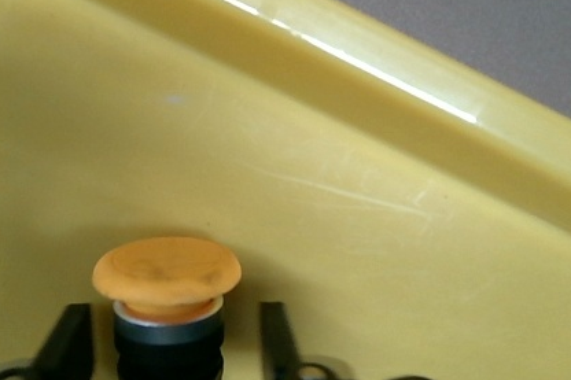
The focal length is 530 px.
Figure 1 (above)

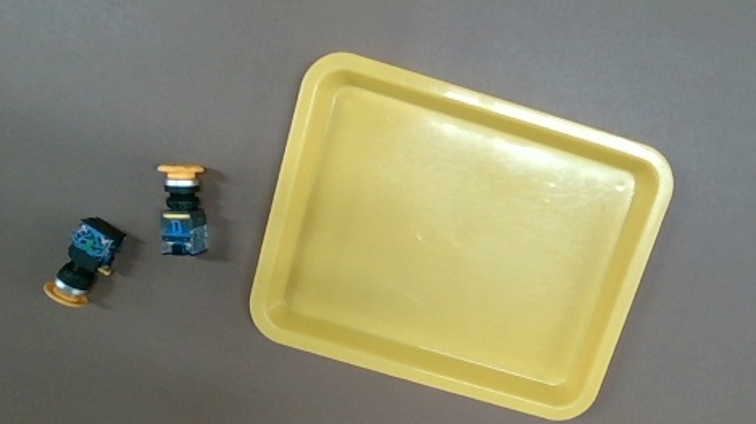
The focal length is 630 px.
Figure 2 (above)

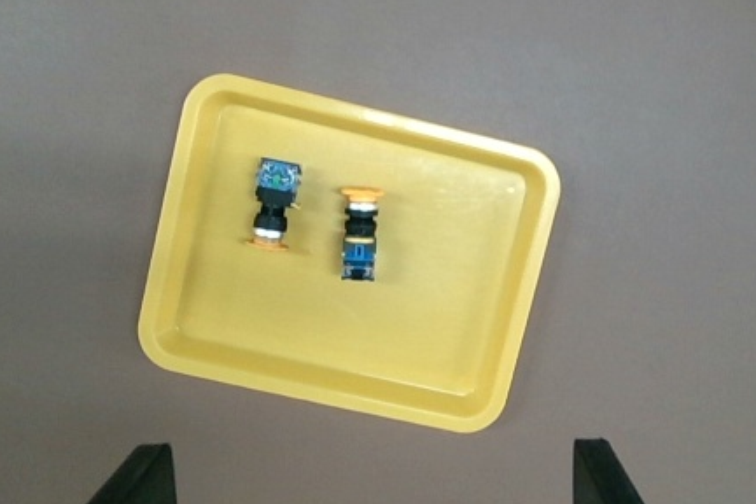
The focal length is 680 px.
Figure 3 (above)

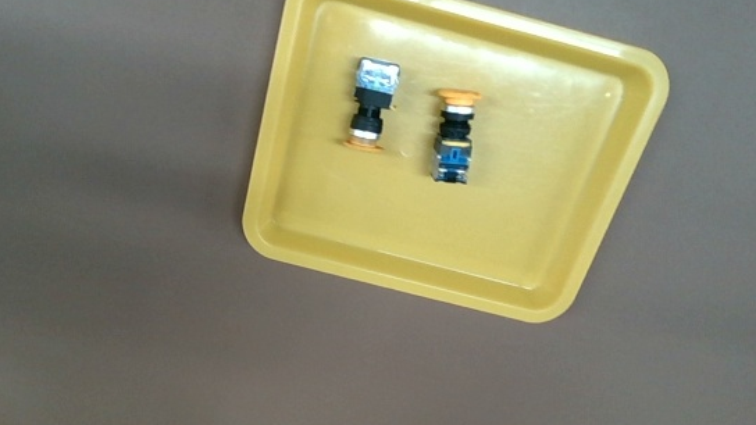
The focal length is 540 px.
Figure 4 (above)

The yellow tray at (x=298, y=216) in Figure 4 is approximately 0.330 m in width.
